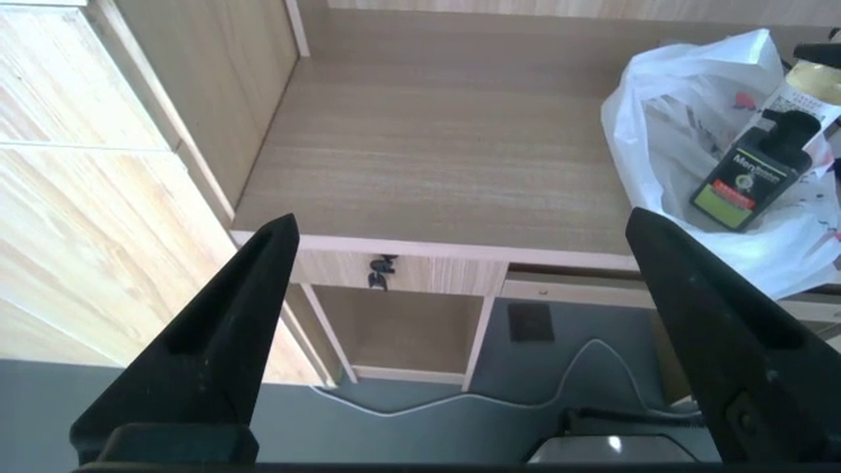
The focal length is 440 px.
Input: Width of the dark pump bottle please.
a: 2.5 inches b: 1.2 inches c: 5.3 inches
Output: a
